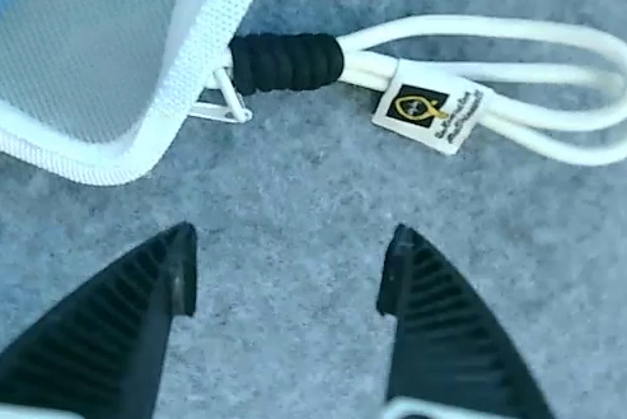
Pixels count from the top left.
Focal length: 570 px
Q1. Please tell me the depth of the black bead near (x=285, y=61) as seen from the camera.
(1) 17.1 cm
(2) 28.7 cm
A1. (1)

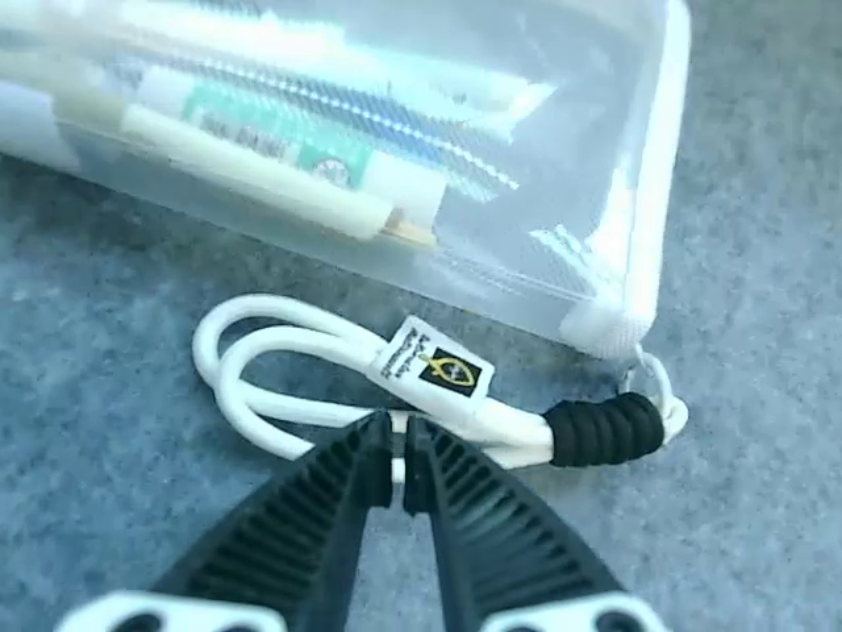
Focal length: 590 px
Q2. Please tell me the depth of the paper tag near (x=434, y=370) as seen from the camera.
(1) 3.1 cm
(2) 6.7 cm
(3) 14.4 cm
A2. (3)

